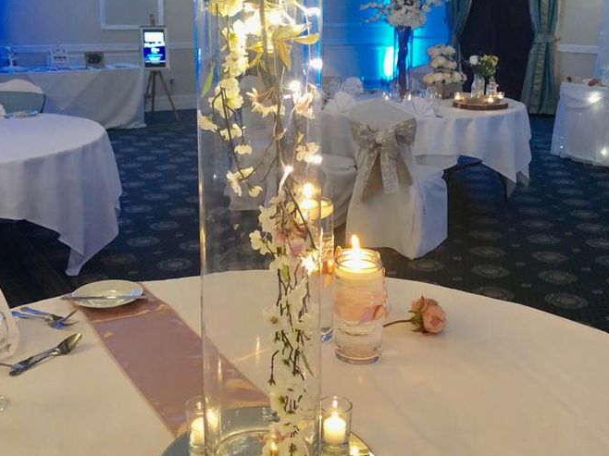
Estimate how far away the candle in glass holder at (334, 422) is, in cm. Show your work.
Edges: (337, 395), (335, 455)
Physical span: about 8.4 cm
Apparent span = sqrt((337 - 335)^2 + (455 - 395)^2) = 60 px
Focal length: about 740 px
Depth = focal length * physical span / apparent span = 740 * 8.4 / 60 = 103.6 cm
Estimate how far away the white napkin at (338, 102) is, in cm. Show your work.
Edges: (326, 102), (355, 102)
Physical span: about 20.9 cm
Apparent span = 355 - 326 = 29 px
Depth = focal length * physical span / apparent span = 740 * 20.9 / 29 = 533.3 cm
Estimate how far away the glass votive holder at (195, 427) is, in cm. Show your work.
Edges: (198, 396), (200, 451)
Physical span: about 8.2 cm
Apparent span = sqrt((200 - 198)^2 + (451 - 396)^2) = 55 px
Depth = focal length * physical span / apparent span = 740 * 8.2 / 55 = 110.3 cm
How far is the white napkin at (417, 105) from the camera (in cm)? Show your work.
Edges: (401, 103), (434, 107)
Physical span: about 23.4 cm
Apparent span = sqrt((434 - 401)^2 + (107 - 103)^2) = 33 px
Depth = focal length * physical span / apparent span = 740 * 23.4 / 33 = 524.7 cm
